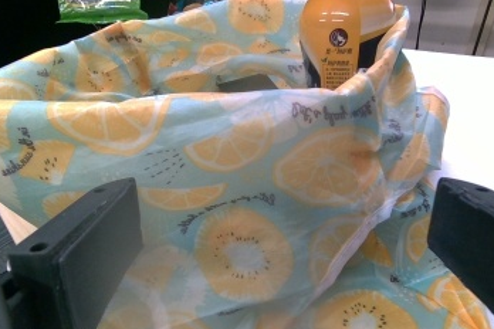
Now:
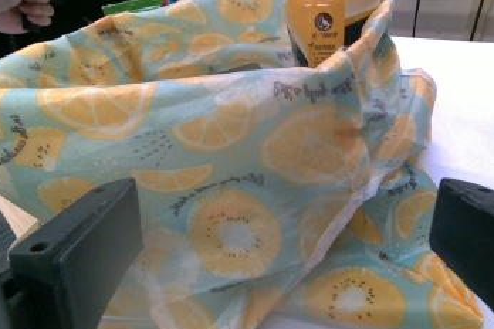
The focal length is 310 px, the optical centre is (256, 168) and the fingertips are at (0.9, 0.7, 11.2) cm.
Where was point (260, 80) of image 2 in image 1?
[278, 100]
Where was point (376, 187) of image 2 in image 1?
[390, 210]
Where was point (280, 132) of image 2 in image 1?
[295, 153]
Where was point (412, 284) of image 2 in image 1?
[425, 311]
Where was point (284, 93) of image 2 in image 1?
[303, 115]
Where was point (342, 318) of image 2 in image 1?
out of view
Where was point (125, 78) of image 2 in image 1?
[132, 85]
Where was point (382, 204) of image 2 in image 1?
[395, 227]
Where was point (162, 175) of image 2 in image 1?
[172, 193]
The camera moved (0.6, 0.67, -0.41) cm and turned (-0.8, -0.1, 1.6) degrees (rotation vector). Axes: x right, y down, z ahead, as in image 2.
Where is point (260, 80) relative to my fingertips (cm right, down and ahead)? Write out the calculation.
In image 1: (278, 100)
Lens distortion: small
With the camera's turn undone = (278, 100) rotated by (0.8, 0.1, -1.6) degrees = (277, 95)
Shift in x = 277 - 260 = 17 px
Pixels from centre = 277 - 256 = 21 px
Depth = (focal length * move right - pixels from centre * move ahead) / shift = (310 * 0.6 - 21 * (-0.41)) / 17 = (186 - (-8.61)) / 17 = 194.61 / 17 = 11.4 cm
Right of the camera = (x - centre x) * depth / focal length = (260 - 256) * 11.4 / 310 = 0.1 cm
Down from the camera = (y - centre y) * depth / focal length = (80 - 168) * 11.4 / 310 = -3.2 cm
From the fingertips = (right, down, depth) - fingertips = (0.1, -3.2, 11.4) - (0.9, 0.7, 11.2) = (-0.8, -3.9, 0.2) cm
Would closing now pinch that exact spot? no
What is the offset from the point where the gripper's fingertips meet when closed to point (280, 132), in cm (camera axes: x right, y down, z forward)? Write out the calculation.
In image 1: (295, 153)
Lens distortion: small
With the camera's turn undone = (295, 153) rotated by (0.8, 0.1, -1.6) degrees = (295, 148)
Shift in y = 148 - 132 = 16 px
Pixels from centre = 148 - 168 = -20 px
Depth = (focal length * move down - pixels from centre * move ahead) / shift = (310 * 0.67 - (-20) * (-0.41)) / 16 = (207.7 - 8.2) / 16 = 199.5 / 16 = 12.5 cm
Right of the camera = (x - centre x) * depth / focal length = (280 - 256) * 12.5 / 310 = 1.0 cm
Down from the camera = (y - centre y) * depth / focal length = (132 - 168) * 12.5 / 310 = -1.5 cm
From the fingertips = (right, down, depth) - fingertips = (1.0, -1.5, 12.5) - (0.9, 0.7, 11.2) = (0.1, -2.2, 1.3) cm
Would closing now pinch that exact spot? no
